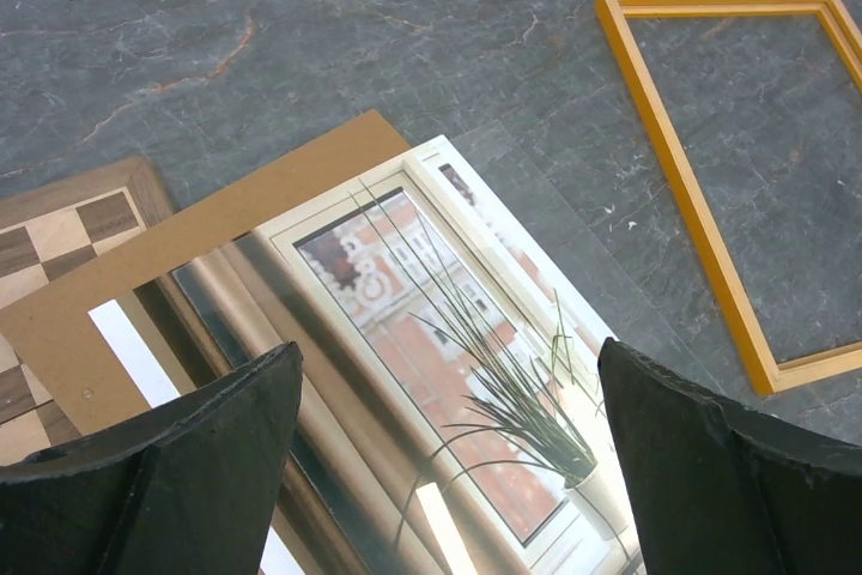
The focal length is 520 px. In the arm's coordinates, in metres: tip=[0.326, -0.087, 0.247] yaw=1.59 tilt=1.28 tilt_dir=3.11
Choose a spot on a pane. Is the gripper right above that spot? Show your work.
Pane: pixel (374, 280)
Going straight down, the gripper lands at: (397, 440)
Offset right in the image ≈ -0.022 m
Offset up in the image ≈ 0.113 m
Image right, in the arm's axes = (cos(yaw), sin(yaw)) = (cos(1.59), sin(1.59)) = (-0.019, 1.000)
Image up, in the arm's axes = (-sin(yaw), cos(yaw)) = (-1.000, -0.019)
Move = offset right * image right + offset up * image up = -0.022 * (-0.019, 1.000) + 0.113 * (-1.000, -0.019) = (-0.113, -0.024) m
Target = tip + move = (0.326, -0.087) + (-0.113, -0.024) = (0.213, -0.111) m
Length of the move = sqrt((-0.113)^2 + (-0.024)^2) = 0.116 m
Lined up (within 0.02 m)? 0.116 >= 0.02, so no
